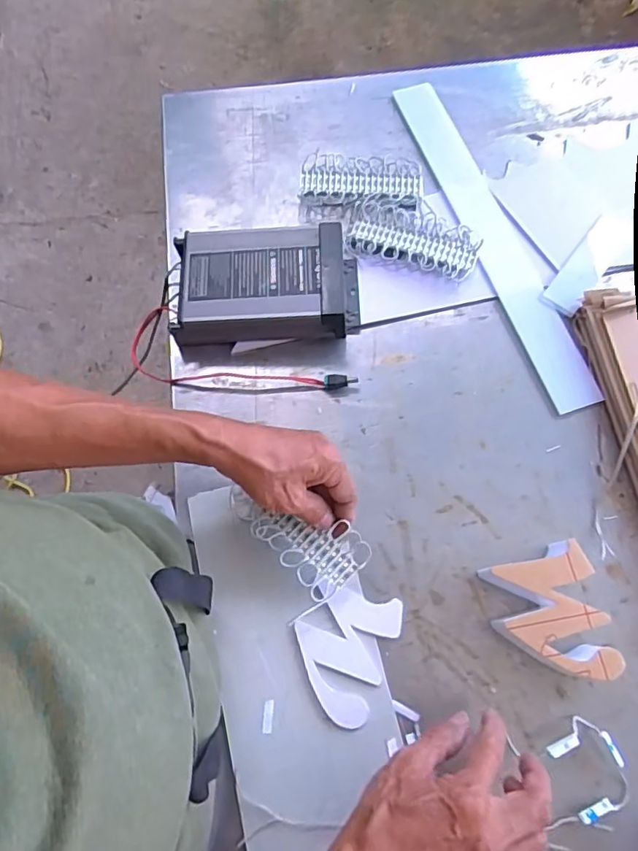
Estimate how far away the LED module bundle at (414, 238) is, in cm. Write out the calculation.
Edges: (348, 216), (480, 248)
Real size ≈ 15.0 cm
Size in the image = √((480 − 348)² + (248 − 216)²) = 136 px
Focal length ≈ 550 px
Depth = focal length × real size ÷ size in the image = 550 × 15.0 ÷ 136 = 60.7 cm
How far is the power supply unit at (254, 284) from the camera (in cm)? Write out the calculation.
Edges: (178, 290), (357, 280)
Real size ≈ 18.8 cm
Size in the image = √((357 − 178)² + (290 − 280)²) = 179 px
Depth = focal length × real size ÷ size in the image = 550 × 18.8 ÷ 179 = 57.8 cm
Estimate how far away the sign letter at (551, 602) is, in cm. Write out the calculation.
Edges: (552, 543), (600, 681)
Real size ≈ 12.4 cm
Size in the image = √((600 − 552)² + (681 − 543)²) = 146 px
Depth = focal length × real size ÷ size in the image = 550 × 12.4 ÷ 146 = 46.7 cm
